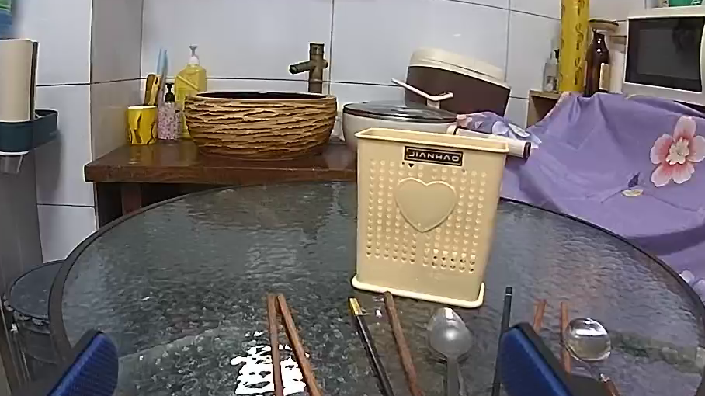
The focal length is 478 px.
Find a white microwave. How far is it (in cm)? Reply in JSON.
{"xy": [692, 49], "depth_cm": 83.0}
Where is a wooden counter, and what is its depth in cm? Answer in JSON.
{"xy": [188, 165], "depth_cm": 103.6}
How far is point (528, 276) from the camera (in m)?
0.517
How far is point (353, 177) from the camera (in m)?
1.057
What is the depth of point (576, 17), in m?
1.266
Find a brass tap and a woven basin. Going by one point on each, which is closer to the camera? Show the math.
Brass tap: pixel (316, 61), depth ≈ 136.2 cm
Woven basin: pixel (261, 124), depth ≈ 105.9 cm
Comparison: 105.9 < 136.2
Closer: woven basin
